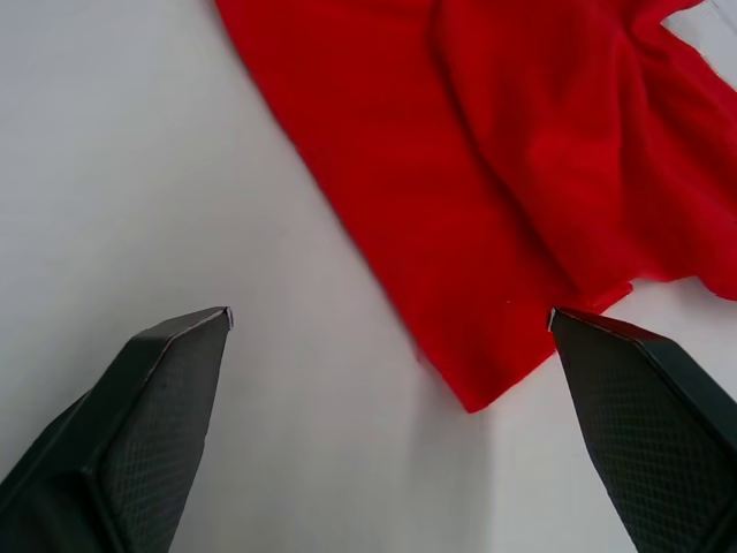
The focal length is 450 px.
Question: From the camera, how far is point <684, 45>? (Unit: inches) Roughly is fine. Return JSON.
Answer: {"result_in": 8}

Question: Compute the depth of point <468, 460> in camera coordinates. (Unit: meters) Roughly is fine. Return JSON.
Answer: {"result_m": 0.11}

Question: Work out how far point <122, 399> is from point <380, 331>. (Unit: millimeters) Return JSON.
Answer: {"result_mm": 69}

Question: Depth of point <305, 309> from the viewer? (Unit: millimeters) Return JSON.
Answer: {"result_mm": 115}

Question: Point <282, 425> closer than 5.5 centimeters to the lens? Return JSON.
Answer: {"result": false}

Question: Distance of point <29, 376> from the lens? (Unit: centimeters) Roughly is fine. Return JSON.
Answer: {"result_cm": 9}

